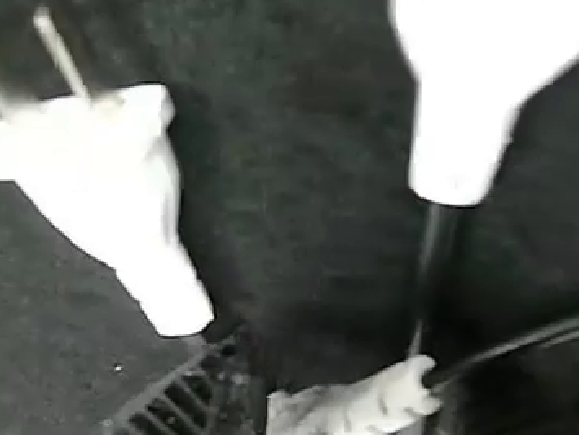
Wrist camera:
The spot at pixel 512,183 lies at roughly 0.093 metres from the camera.
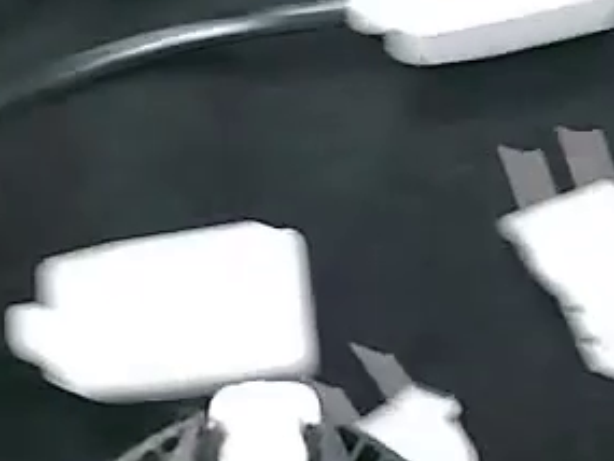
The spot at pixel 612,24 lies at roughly 0.219 metres from the camera.
